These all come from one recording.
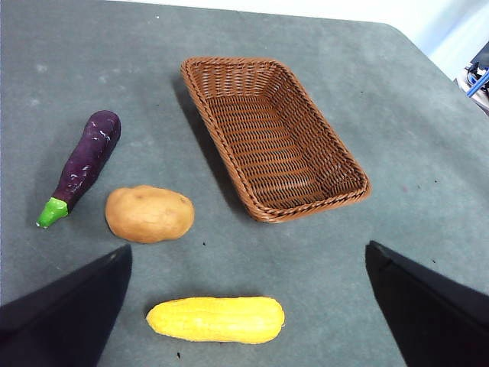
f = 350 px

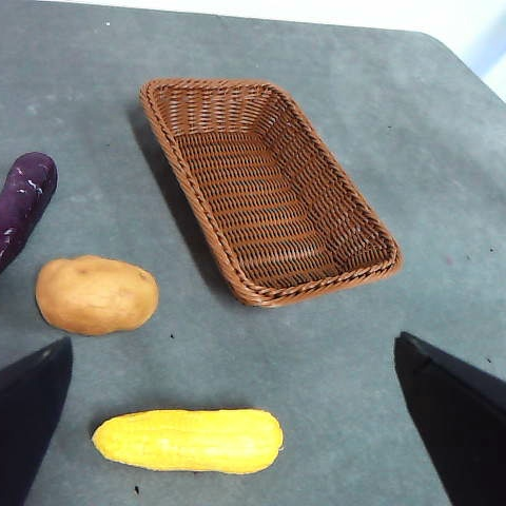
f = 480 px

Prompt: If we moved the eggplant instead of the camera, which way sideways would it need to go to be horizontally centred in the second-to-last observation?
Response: Right

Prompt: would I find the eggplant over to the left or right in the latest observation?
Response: Left

